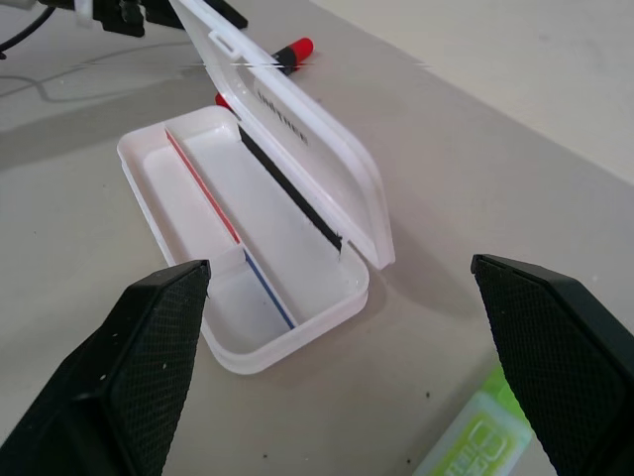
Which of pixel 585,402 and pixel 243,156 is at the front, depth-wise?
pixel 585,402

Tell me how far into the scene pixel 417,340 sits, measured from the camera.
19.5 cm

Is pixel 585,152 nearer than 58 cm to the camera or not?
yep

Estimate how far from the lens pixel 247,325 is.
20.4 cm

Is pixel 131,337 or is pixel 77,111 the farther one from the camera?
pixel 77,111

In the actual world, pixel 247,325 is how far from pixel 243,156?
13.8 cm

So how far is pixel 585,402 from pixel 417,340?
13.6 cm

